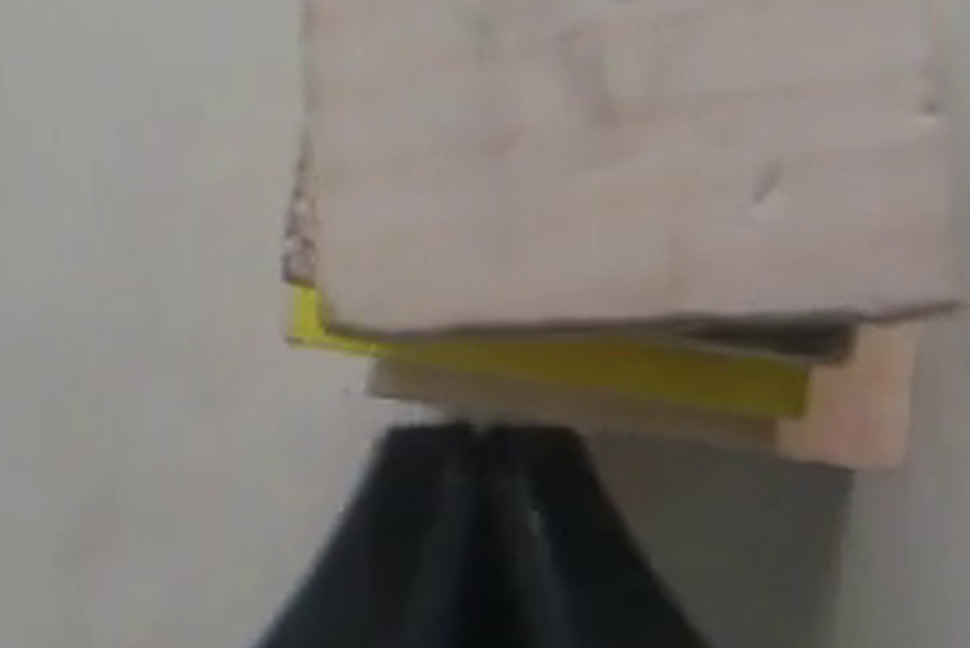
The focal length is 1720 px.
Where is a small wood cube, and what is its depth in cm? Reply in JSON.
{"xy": [618, 8], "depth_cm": 11.0}
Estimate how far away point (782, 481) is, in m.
0.326
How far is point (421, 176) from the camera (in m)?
0.110
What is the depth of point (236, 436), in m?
0.342
